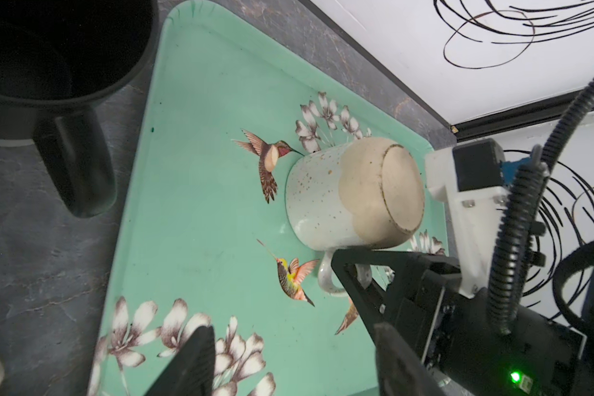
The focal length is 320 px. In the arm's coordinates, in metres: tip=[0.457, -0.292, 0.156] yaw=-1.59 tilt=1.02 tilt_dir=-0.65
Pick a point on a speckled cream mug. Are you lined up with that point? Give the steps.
Speckled cream mug: at (354, 187)
Spot straight below the gripper: (125, 301)
Gap right in the image ≈ 0.127 m
Gap up in the image ≈ 0.069 m
Image right, in the arm's axes = (cos(yaw), sin(yaw)) = (cos(-1.59), sin(-1.59)) = (-0.019, -1.000)
Image up, in the arm's axes = (-sin(yaw), cos(yaw)) = (1.000, -0.019)
Move = gap right × image right + gap up × image up = 0.127 × (-0.019, -1.000) + 0.069 × (1.000, -0.019) = (0.067, -0.128) m
New position = tip + move = (0.457, -0.292) + (0.067, -0.128) = (0.524, -0.420) m
Length of the move = √(0.067² + (-0.128)²) = 0.144 m
Lined up (within 0.02 m)? 0.144 ≥ 0.02, so no
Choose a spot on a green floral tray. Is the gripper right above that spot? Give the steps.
Green floral tray: at (195, 271)
Spot straight below the gripper: (125, 301)
Gap right in the image ≈ 0.044 m
Gap up in the image ≈ 0.015 m
Image right, in the arm's axes = (cos(yaw), sin(yaw)) = (cos(-1.59), sin(-1.59)) = (-0.019, -1.000)
Image up, in the arm's axes = (-sin(yaw), cos(yaw)) = (1.000, -0.019)
Move = gap right × image right + gap up × image up = 0.044 × (-0.019, -1.000) + 0.015 × (1.000, -0.019) = (0.014, -0.044) m
New position = tip + move = (0.457, -0.292) + (0.014, -0.044) = (0.471, -0.336) m
Length of the move = √(0.014² + (-0.044)²) = 0.046 m
Lined up (within 0.02 m)? 0.046 ≥ 0.02, so no
